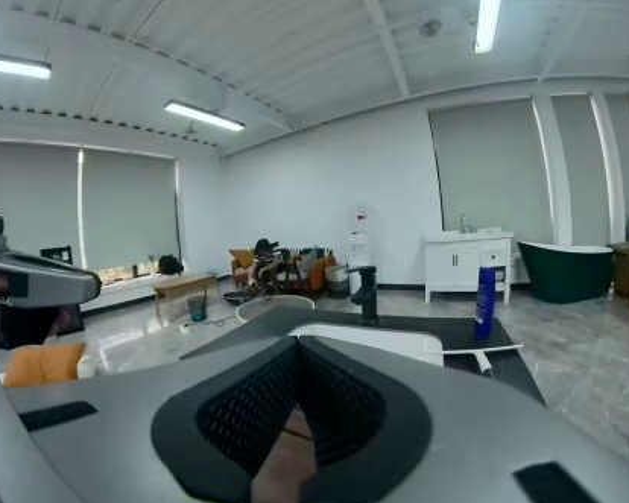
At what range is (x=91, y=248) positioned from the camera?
2.496m

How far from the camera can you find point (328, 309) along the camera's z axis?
2767 millimetres

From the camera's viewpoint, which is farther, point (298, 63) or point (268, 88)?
point (268, 88)

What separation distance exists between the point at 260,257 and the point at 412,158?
242.3 centimetres

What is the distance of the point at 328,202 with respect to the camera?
3418mm

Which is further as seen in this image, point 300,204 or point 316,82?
point 300,204

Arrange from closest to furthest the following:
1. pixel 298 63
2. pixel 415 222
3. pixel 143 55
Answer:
pixel 143 55 < pixel 298 63 < pixel 415 222

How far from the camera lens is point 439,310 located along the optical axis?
2.314 metres

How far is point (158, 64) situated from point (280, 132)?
7.240 ft

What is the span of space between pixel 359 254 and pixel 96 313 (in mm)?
3788

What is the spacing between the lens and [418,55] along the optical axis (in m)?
1.852

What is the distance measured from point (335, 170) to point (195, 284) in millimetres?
2551

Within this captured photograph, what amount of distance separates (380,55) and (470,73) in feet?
4.079

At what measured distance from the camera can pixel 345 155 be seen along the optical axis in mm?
3187

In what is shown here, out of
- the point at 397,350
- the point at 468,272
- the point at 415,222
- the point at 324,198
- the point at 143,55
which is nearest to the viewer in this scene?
the point at 397,350

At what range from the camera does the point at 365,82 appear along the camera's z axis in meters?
2.409

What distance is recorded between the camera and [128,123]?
2.467 m

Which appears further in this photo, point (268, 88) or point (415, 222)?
point (415, 222)

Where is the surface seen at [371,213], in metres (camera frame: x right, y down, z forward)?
(0.805, -0.524, 3.155)

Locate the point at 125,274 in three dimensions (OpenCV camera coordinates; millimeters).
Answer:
(-2930, 429, 2960)

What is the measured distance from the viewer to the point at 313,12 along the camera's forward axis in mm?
1272

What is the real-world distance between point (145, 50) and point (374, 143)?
292.0cm

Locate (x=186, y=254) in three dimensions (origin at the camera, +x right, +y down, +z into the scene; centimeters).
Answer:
(-229.0, 9.3, 377.8)
